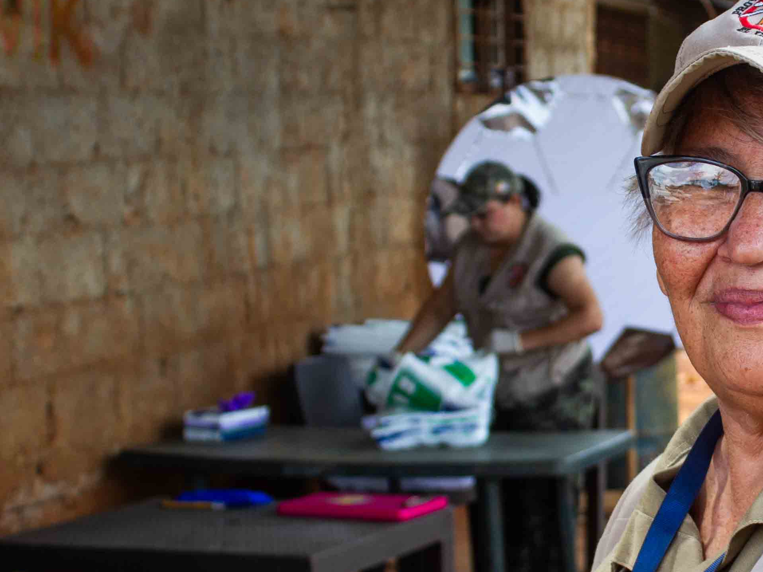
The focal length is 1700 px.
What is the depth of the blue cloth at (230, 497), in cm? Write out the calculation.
Edges: (173, 500), (274, 500)
True size ≈ 27.7 cm
Size in pixels = 274 − 173 = 101 px
Depth = focal length × true size / size in pixels = 1700 × 27.7 / 101 = 466.2 cm
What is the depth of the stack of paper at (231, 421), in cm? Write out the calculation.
Edges: (183, 426), (269, 421)
True size ≈ 28.7 cm
Size in pixels = √((269 − 183)² + (426 − 421)²) = 86 px
Depth = focal length × true size / size in pixels = 1700 × 28.7 / 86 = 567.3 cm
